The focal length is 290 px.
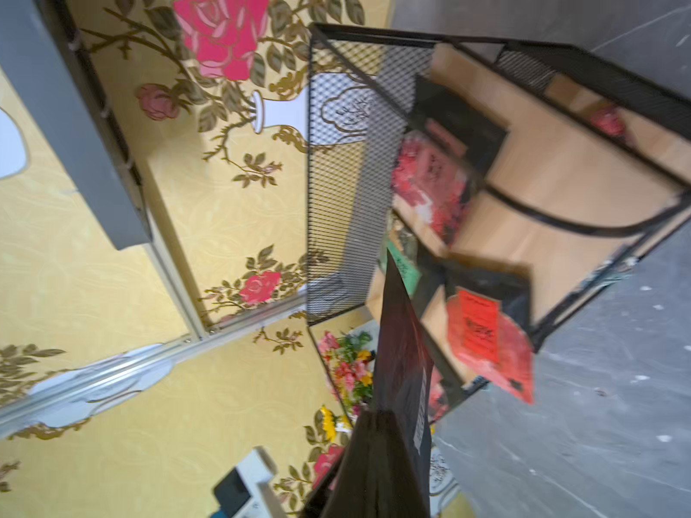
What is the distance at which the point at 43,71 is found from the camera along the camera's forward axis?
22.9 centimetres

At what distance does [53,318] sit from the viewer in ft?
1.86

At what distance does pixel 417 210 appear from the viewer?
0.24 metres

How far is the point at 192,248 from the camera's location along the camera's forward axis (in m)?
0.61

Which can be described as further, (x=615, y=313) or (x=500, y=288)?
(x=615, y=313)

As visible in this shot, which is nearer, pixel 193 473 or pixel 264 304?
pixel 193 473

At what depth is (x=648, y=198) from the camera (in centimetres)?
11.3

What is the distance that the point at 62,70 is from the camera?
23.3 centimetres

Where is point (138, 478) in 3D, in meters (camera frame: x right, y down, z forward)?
(-0.424, 0.425, 0.644)

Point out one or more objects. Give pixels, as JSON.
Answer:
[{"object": "dark sachet", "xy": [400, 349]}]

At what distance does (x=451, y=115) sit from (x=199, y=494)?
80.4cm

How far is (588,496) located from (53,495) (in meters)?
0.93

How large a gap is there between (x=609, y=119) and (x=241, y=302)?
2.600ft

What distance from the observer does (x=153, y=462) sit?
661 mm

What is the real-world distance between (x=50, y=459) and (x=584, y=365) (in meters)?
0.97

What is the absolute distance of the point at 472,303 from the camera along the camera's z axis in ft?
0.69

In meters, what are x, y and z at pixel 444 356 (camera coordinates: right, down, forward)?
(0.093, 0.084, 0.262)

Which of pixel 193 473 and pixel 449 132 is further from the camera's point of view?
pixel 193 473
